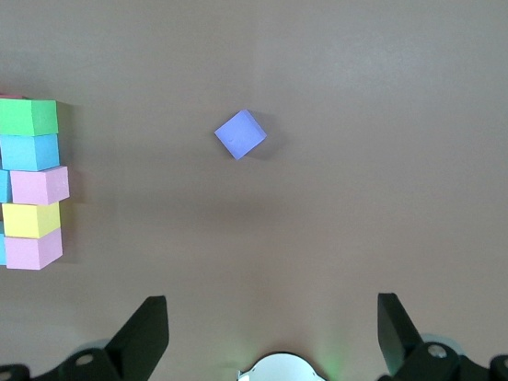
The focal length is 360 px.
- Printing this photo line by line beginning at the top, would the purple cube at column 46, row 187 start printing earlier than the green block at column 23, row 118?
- no
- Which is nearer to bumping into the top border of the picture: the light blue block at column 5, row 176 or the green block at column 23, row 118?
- the green block
